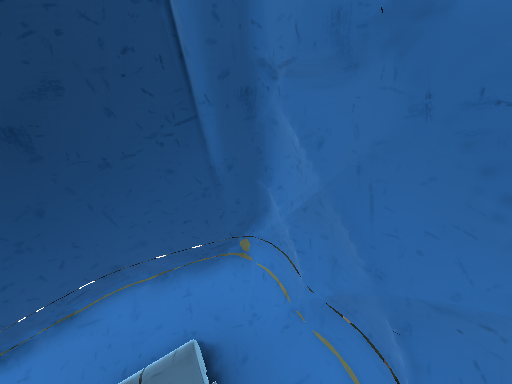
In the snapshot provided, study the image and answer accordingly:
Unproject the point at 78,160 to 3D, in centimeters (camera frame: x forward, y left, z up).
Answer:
(18.8, 14.9, 2.6)

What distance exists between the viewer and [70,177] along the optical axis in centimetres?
19.3

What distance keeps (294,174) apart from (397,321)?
13.1 centimetres

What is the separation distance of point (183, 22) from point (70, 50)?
7.9 centimetres

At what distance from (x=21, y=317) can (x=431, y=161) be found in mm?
374

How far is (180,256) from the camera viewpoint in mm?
296

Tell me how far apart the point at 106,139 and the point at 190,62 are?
0.309 feet

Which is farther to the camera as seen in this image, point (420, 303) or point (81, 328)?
point (81, 328)

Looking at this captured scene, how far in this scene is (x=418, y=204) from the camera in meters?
0.116

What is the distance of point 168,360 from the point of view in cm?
19.6

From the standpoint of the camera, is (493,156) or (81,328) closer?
(493,156)

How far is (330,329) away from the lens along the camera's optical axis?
0.200 metres

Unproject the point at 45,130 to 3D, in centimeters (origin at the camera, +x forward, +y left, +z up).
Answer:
(16.8, 15.9, 4.6)

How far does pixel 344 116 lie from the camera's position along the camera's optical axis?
13.8 cm

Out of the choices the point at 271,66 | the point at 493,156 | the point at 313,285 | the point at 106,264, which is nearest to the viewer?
the point at 493,156

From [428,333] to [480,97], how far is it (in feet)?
0.420

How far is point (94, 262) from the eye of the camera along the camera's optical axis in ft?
0.828

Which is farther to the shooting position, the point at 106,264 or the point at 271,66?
the point at 106,264

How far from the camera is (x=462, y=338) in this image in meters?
0.113

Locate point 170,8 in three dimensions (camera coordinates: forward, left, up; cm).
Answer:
(16.7, 6.4, 13.7)

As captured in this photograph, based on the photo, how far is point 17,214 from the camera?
0.189 meters

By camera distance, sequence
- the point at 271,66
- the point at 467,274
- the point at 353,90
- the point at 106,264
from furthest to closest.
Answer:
the point at 106,264 > the point at 271,66 > the point at 353,90 > the point at 467,274

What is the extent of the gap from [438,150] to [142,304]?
328 mm
